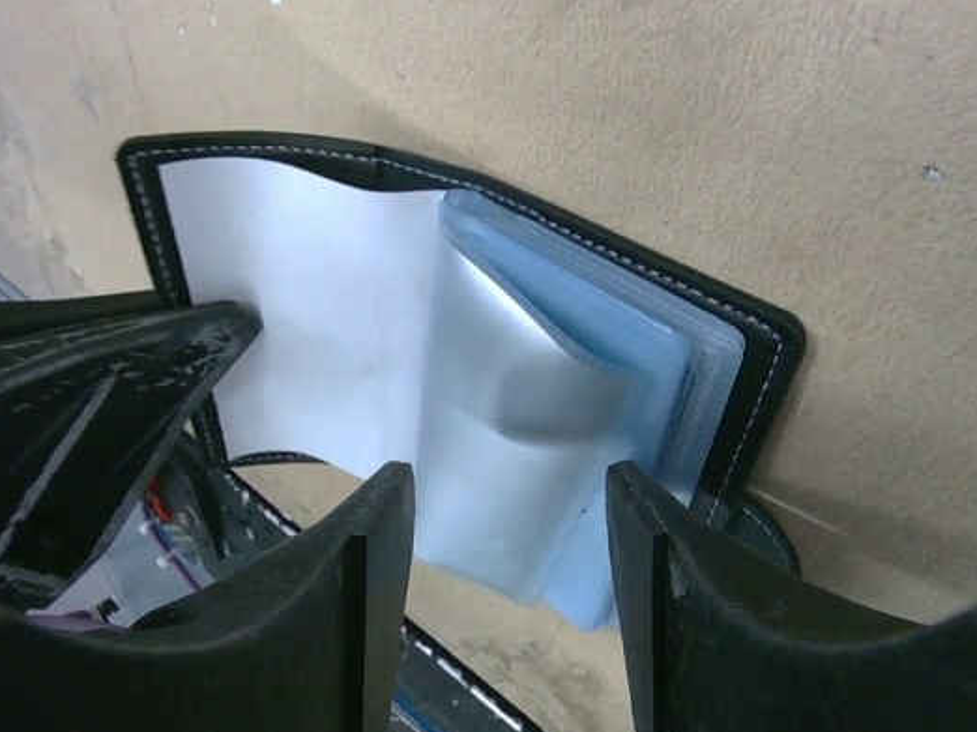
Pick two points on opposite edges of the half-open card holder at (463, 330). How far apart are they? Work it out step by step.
Physical span ≈ 14.7 cm
Edge pixels: (137, 221), (734, 495)
Span in the image = √((734 − 137)² + (495 − 221)²) = 657 px
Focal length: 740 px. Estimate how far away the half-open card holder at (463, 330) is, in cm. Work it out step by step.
Distance = focal length × physical span / span in the image = 740 × 14.7 / 657 = 16.6 cm
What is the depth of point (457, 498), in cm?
18.2
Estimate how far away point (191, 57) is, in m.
0.21
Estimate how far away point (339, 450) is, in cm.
21.4
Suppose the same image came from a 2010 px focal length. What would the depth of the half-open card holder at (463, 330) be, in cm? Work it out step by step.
Distance = focal length × physical span / span in the image = 2010 × 14.7 / 657 = 45.0 cm
